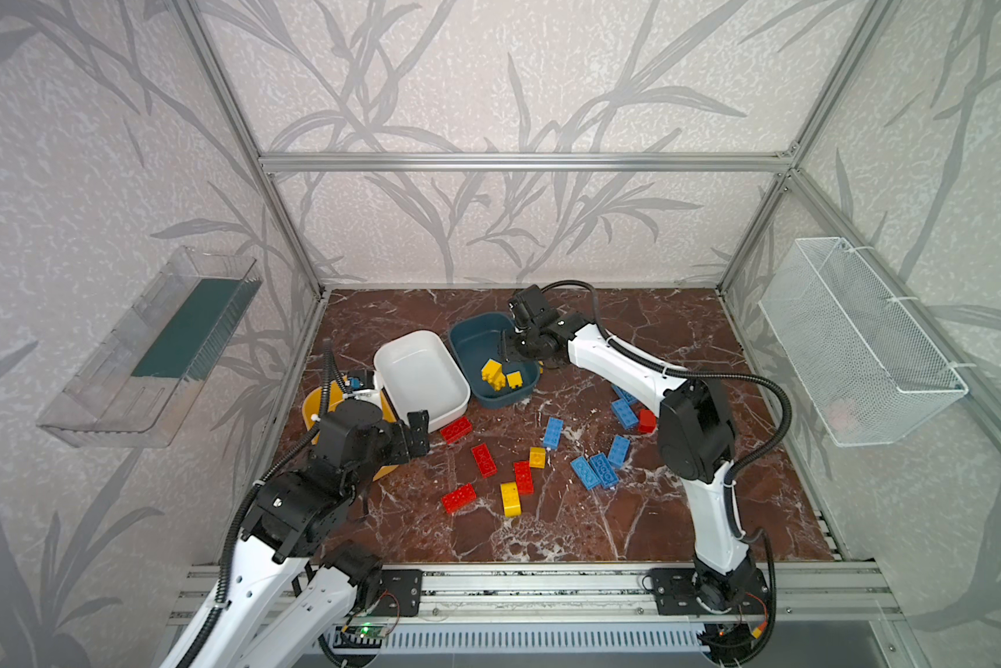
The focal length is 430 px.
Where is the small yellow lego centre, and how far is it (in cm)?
(537, 460), 89.6 cm
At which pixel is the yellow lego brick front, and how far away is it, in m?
(510, 494), 0.845 m
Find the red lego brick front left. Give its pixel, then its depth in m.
(464, 495), 0.844 m
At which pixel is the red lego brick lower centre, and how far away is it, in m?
(524, 477), 0.863 m
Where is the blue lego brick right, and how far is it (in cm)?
(618, 453), 90.3 cm
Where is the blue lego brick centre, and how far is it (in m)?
(554, 433), 0.935 m
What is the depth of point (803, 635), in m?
0.711
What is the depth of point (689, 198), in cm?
106.7
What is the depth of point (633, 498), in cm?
85.9
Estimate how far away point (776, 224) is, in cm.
105.8
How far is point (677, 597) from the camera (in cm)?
74.4
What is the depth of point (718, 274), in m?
1.249
